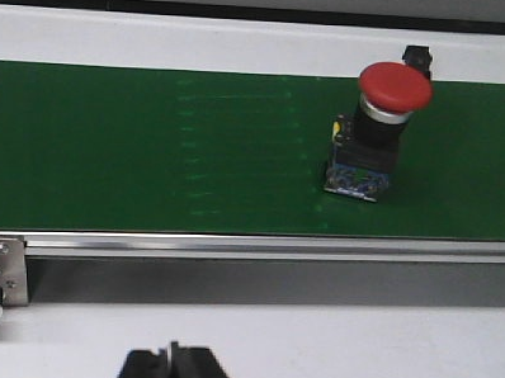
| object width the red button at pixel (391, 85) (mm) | 40 |
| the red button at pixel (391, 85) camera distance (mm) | 345 |
